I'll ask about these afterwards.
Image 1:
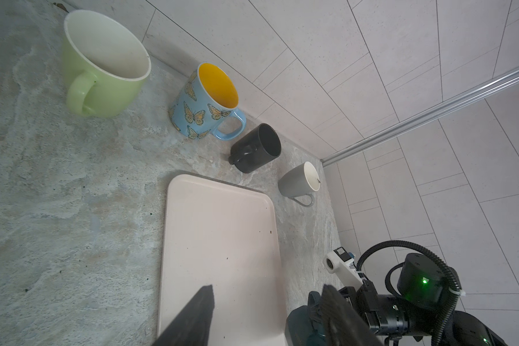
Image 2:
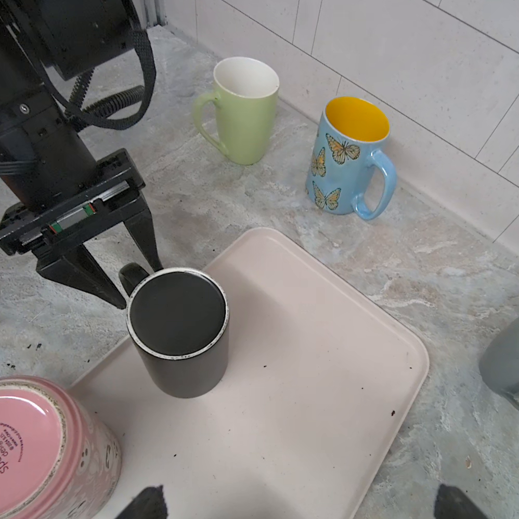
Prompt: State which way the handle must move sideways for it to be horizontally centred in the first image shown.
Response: Right.

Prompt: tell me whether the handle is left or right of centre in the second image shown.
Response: Right.

